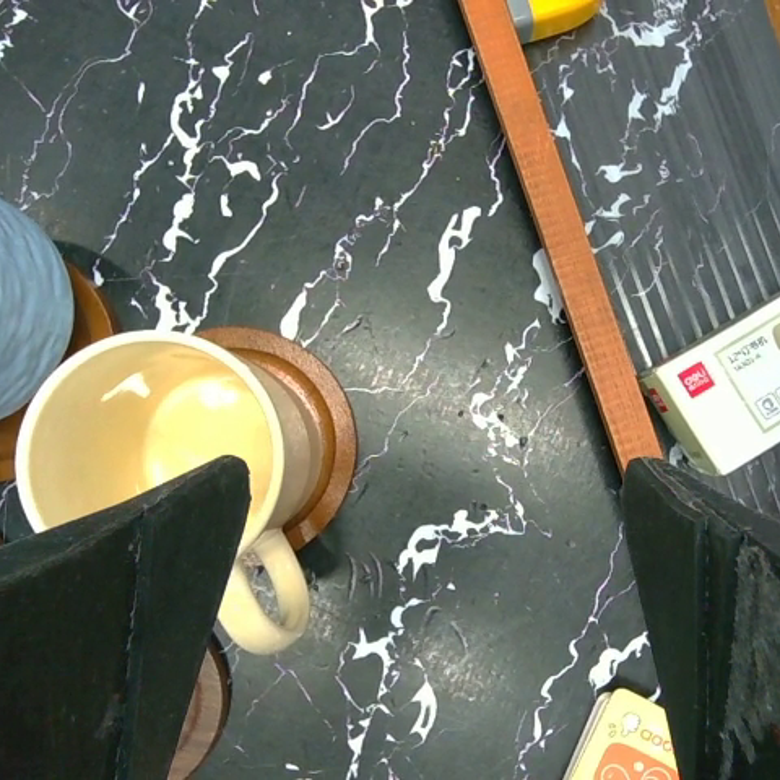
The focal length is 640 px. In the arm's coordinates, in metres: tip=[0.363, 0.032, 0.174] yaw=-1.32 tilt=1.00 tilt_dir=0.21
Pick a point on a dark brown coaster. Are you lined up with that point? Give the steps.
Dark brown coaster: pixel (303, 374)
Where the gripper would land, going straight down: (422, 469)
Error right in the picture ≈ -0.055 m
Error up in the picture ≈ 0.043 m
Picture right, in the arm's axes = (cos(yaw), sin(yaw)) = (cos(-1.32), sin(-1.32)) = (0.248, -0.969)
Picture up, in the arm's axes = (-sin(yaw), cos(yaw)) = (0.969, 0.248)
Move = error right × picture right + error up × picture up = -0.055 × (0.248, -0.969) + 0.043 × (0.969, 0.248) = (0.028, 0.064) m
New position = tip + move = (0.363, 0.032) + (0.028, 0.064) = (0.391, 0.096) m
Length of the move = √(0.028² + 0.064²) = 0.070 m
Lined up (within 0.02 m)? 0.070 ≥ 0.02, so no
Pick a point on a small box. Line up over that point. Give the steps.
Small box: pixel (766, 374)
Where the gripper would land, going straight down: (422, 469)
Error right in the picture ≈ 0.149 m
Error up in the picture ≈ 0.040 m
Picture right, in the arm's axes = (cos(yaw), sin(yaw)) = (cos(-1.32), sin(-1.32)) = (0.248, -0.969)
Picture up, in the arm's axes = (-sin(yaw), cos(yaw)) = (0.969, 0.248)
Move = error right × picture right + error up × picture up = 0.149 × (0.248, -0.969) + 0.040 × (0.969, 0.248) = (0.076, -0.134) m
New position = tip + move = (0.363, 0.032) + (0.076, -0.134) = (0.439, -0.102) m
Length of the move = √(0.076² + (-0.134)²) = 0.154 m
Lined up to begin with (within 0.02 m)? 0.154 ≥ 0.02, so no
